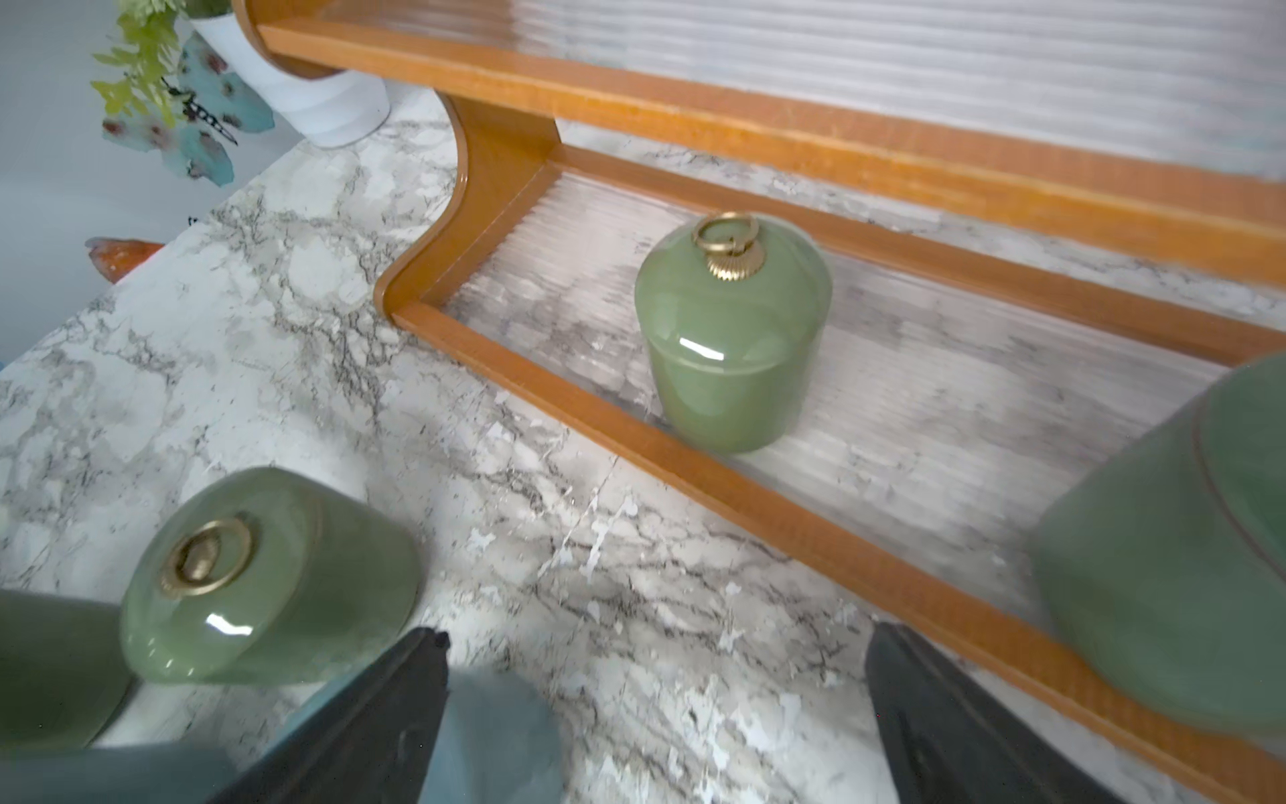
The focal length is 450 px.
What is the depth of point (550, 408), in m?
0.242
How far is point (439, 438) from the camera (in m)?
0.272
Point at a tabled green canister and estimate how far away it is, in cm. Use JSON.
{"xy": [734, 277], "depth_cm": 15.9}
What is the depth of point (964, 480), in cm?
20.9
